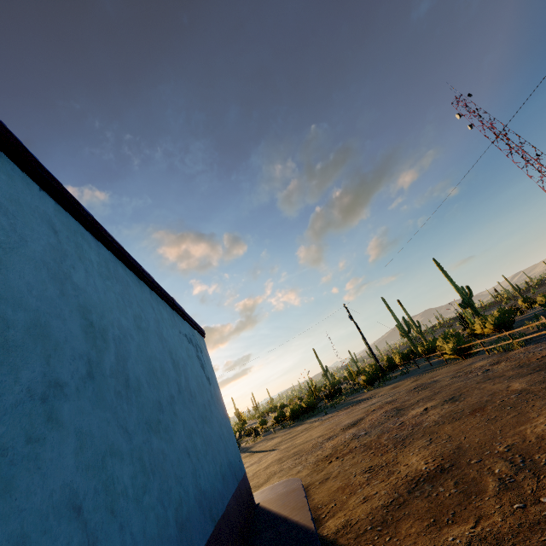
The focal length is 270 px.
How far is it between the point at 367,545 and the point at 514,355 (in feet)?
39.9

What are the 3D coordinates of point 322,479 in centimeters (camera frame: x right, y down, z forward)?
(123, 512, 675)

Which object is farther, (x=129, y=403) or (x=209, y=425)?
(x=209, y=425)

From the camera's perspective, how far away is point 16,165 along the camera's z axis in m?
2.68

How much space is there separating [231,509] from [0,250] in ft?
18.3

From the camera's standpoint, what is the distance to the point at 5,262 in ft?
6.79

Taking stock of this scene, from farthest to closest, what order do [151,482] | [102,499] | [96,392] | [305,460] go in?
[305,460], [151,482], [96,392], [102,499]

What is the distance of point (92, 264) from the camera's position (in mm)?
3438

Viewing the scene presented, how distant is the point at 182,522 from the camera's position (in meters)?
3.13

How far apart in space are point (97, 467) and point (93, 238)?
278 cm

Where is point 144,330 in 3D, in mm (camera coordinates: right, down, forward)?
(-2012, 902, 4277)

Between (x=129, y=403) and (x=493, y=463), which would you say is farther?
(x=493, y=463)

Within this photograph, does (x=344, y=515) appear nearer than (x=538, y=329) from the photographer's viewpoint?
Yes

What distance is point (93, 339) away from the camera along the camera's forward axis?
2.81 meters

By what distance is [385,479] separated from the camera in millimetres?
5094

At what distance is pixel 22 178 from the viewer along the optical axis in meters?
2.69

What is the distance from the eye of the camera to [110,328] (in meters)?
3.25

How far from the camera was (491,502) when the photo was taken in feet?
10.4

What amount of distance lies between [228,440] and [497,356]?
45.5 ft

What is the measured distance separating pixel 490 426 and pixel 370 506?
2.83 m

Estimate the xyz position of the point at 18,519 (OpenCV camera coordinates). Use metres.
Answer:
(-1.37, 1.32, 1.47)

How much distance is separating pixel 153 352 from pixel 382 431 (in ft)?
25.2

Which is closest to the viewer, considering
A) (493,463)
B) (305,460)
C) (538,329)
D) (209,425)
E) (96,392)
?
(96,392)
